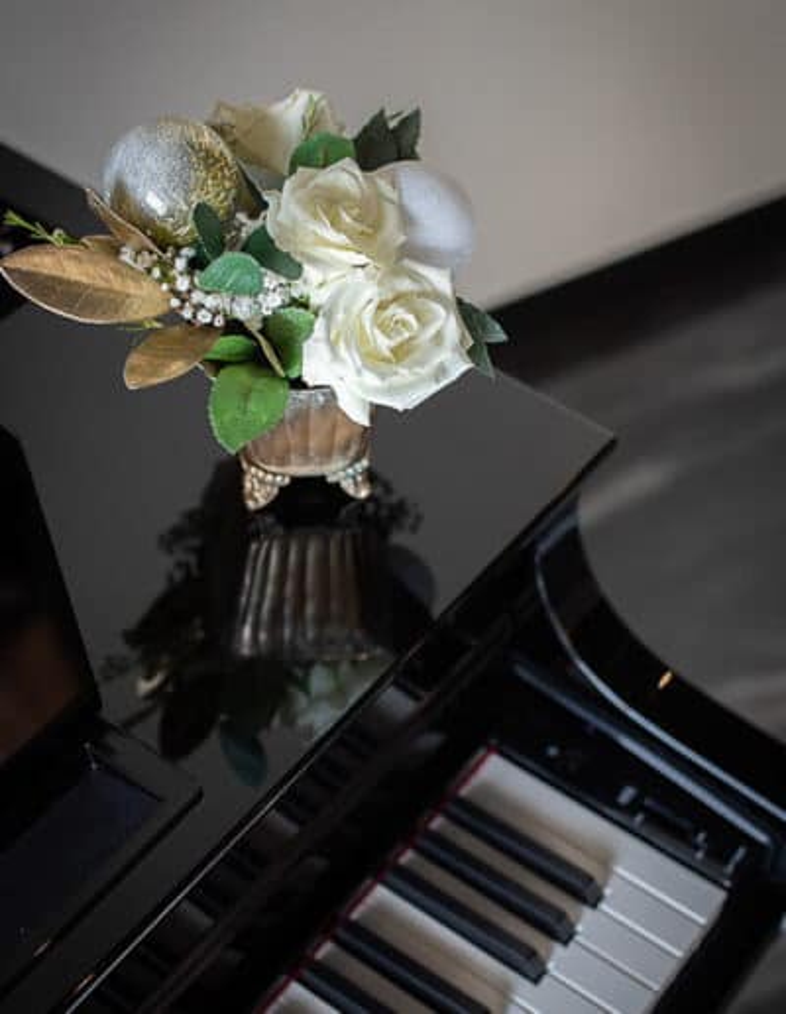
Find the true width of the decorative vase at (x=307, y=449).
Maybe 0.2 ft.
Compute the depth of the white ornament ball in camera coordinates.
Depth: 3.6 ft.
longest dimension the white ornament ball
Probably 0.2 ft.
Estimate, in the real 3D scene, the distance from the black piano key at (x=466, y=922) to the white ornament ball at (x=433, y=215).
About 1.2 ft, straight-line.
